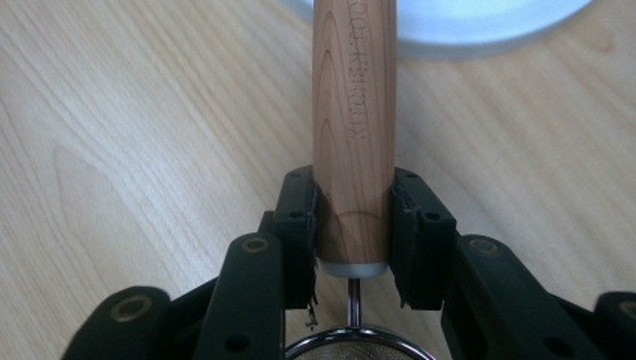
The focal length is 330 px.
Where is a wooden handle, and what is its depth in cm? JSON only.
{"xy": [354, 23], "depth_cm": 8.6}
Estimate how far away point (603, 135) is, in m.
0.145
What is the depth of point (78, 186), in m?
0.129
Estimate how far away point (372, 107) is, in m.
0.089
